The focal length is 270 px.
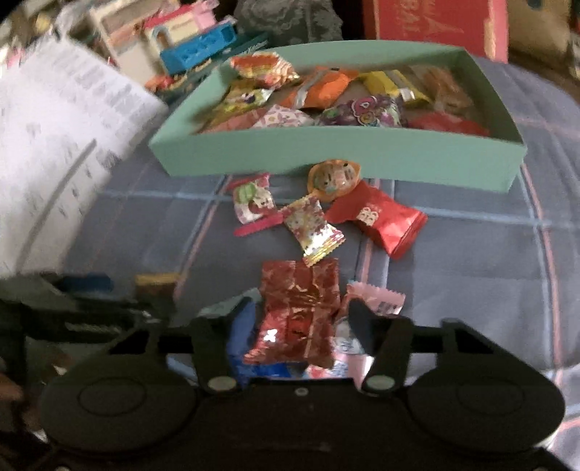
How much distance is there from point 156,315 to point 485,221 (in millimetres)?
276

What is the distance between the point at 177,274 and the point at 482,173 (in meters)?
0.287

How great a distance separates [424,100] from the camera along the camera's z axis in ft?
0.857

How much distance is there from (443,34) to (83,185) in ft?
2.676

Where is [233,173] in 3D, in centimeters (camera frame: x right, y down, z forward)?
(-7.2, -7.1, 28.0)

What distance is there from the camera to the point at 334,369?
6.03 inches

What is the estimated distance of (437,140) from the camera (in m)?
0.179

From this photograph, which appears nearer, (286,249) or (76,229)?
(286,249)

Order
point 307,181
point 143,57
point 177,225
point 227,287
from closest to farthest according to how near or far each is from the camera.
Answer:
point 227,287 → point 307,181 → point 177,225 → point 143,57

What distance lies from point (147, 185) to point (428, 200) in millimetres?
335

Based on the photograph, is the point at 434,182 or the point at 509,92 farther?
the point at 509,92

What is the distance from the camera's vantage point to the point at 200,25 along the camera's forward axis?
2.287ft

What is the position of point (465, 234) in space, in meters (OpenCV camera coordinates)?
(0.132, -0.003, 0.187)

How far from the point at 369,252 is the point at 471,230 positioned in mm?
90

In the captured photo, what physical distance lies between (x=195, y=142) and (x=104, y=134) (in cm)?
39.9

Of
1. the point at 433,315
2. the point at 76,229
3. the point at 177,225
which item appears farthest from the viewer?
the point at 76,229

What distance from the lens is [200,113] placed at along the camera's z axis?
34.0 centimetres

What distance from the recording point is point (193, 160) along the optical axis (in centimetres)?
27.2

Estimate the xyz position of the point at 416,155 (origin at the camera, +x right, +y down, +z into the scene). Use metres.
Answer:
(0.094, -0.069, 0.198)

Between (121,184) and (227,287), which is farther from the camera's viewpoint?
(121,184)

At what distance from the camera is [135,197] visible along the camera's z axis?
0.310 metres

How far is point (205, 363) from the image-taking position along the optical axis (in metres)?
0.062

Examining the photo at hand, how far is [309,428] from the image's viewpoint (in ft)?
0.140
